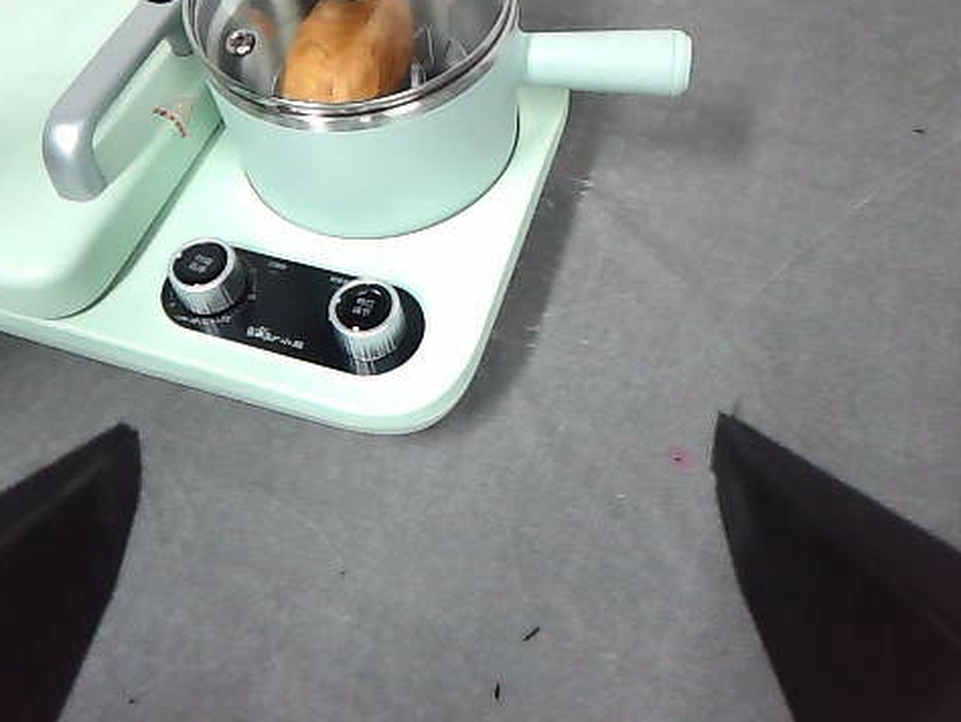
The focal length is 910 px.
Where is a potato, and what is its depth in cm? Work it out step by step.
Location: (351, 47)
Endpoints: (287, 53), (412, 38)
Span in the image = √((412 − 287)² + (53 − 38)²) = 126 px
Physical span ≈ 6.3 cm
Depth = focal length × physical span / span in the image = 910 × 6.3 / 126 = 45.5 cm
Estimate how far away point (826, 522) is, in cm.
9.2
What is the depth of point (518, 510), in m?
0.423
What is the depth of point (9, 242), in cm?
43.7
